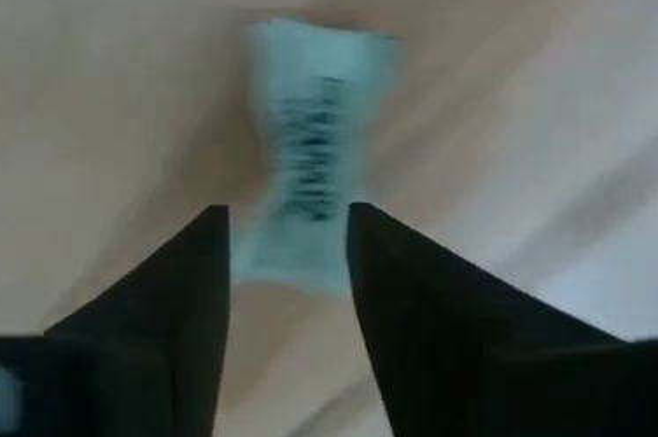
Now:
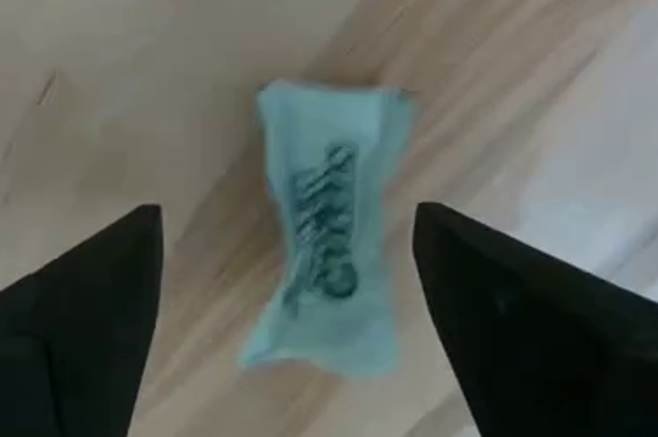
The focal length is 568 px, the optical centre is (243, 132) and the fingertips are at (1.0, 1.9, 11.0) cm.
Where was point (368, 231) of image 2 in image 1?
[350, 162]
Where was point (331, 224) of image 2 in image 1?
[316, 153]
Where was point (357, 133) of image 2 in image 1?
[345, 71]
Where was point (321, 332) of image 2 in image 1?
[301, 253]
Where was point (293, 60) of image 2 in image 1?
out of view
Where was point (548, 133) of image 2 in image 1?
[522, 79]
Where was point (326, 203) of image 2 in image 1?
[311, 133]
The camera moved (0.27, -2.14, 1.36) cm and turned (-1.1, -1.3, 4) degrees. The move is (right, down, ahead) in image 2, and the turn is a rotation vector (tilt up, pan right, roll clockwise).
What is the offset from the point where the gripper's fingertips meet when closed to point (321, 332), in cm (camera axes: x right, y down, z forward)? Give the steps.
In image 1: (301, 253)
Lens distortion: small
With the camera's turn undone = (301, 253) rotated by (1.1, 1.3, -4) degrees = (322, 237)
Parallax in y = 237 - 332 = -95 px
Pixels from centre = 237 - 132 = 105 px
Depth = (focal length * move down - pixels from centre * move ahead) / parallax = (568 * (-2.14) - 105 * 1.36) / (-95) = (-1215.52 - 142.8) / (-95) = -1358.32 / (-95) = 14.3 cm
Right of the camera = (x - centre x) * depth / focal length = (321 - 243) * 14.3 / 568 = 2.0 cm
Down from the camera = (y - centre y) * depth / focal length = (332 - 132) * 14.3 / 568 = 5.0 cm
Offset = (right, down, depth) - fingertips = (2.0, 5.0, 14.3) - (1.0, 1.9, 11.0) = (1.0, 3.1, 3.3) cm
Between the fingers? no
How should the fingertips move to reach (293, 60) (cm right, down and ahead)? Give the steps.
In image 1: out of view, so can't triangulate
Depth by eye: about 12.4 cm
Right of the camera = (x - centre x) * depth / focal length = (293 - 243) * 12.4 / 568 = 1.1 cm
Down from the camera = (y - centre y) * depth / focal length = (60 - 132) * 12.4 / 568 = -1.6 cm
Offset = (right, down, depth) - fingertips = (1.1, -1.6, 12.4) - (1.0, 1.9, 11.0) = (0.1, -3.5, 1.4) cm
Between the fingers? no
